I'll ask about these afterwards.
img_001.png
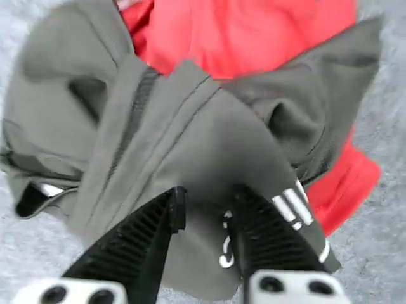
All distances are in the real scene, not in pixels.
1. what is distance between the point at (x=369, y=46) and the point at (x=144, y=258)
about 5.9 in
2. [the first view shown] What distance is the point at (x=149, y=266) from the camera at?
about 3.4 in
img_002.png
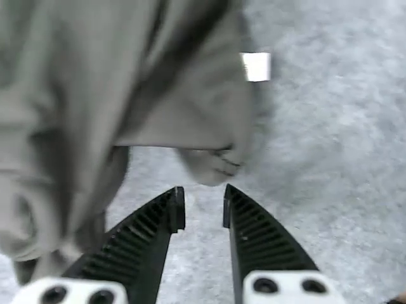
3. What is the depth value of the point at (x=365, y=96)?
about 6.4 in
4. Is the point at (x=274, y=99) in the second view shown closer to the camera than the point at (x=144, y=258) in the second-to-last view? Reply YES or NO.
NO
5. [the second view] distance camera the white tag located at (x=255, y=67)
about 6.4 in
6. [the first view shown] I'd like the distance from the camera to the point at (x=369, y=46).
about 5.9 in
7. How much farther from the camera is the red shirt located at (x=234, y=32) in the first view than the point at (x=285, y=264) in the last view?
2.9 in
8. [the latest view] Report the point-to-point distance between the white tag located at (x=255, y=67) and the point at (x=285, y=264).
about 4.4 in
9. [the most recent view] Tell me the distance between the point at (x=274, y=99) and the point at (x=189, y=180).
about 2.7 in
